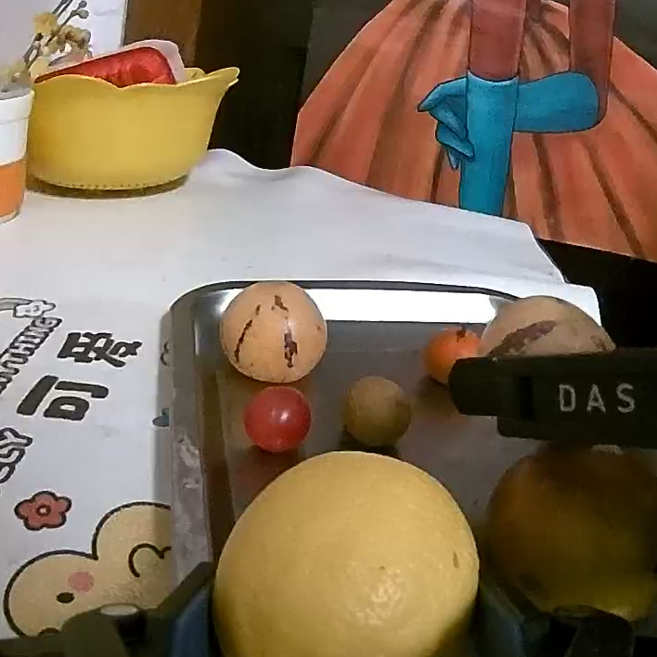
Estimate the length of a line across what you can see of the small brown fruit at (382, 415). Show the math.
Real span ≈ 2.6 cm
Edges: (342, 409), (411, 420)
Span in pixels = √((411 − 342)² + (420 − 409)²) = 70 px
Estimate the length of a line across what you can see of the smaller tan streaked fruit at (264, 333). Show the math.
Real span ≈ 4.5 cm
Edges: (221, 333), (327, 333)
Span in pixels = 327 − 221 = 106 px
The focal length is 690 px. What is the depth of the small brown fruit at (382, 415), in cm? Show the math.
Distance = focal length × real span ÷ span in pixels = 690 × 2.6 ÷ 70 = 25.6 cm
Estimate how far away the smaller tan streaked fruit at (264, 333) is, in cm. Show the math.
Distance = focal length × real span ÷ span in pixels = 690 × 4.5 ÷ 106 = 29.3 cm
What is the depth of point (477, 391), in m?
0.17
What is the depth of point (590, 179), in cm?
90.5
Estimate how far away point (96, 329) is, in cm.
31.7
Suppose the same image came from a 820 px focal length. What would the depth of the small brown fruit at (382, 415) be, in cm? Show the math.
Distance = focal length × real span ÷ span in pixels = 820 × 2.6 ÷ 70 = 30.5 cm
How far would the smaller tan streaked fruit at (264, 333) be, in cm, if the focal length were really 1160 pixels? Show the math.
Distance = focal length × real span ÷ span in pixels = 1160 × 4.5 ÷ 106 = 49.2 cm
